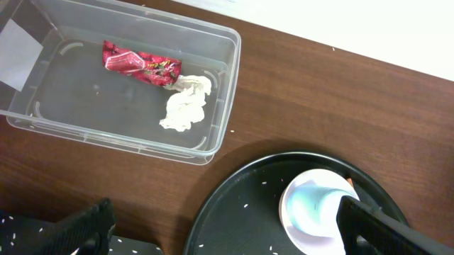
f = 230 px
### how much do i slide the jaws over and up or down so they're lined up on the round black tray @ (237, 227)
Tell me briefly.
Shift 14 mm right and 216 mm down.

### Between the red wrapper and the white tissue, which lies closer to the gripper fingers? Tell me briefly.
The white tissue sits closer.

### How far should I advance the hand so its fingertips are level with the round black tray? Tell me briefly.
Approximately 174 mm.

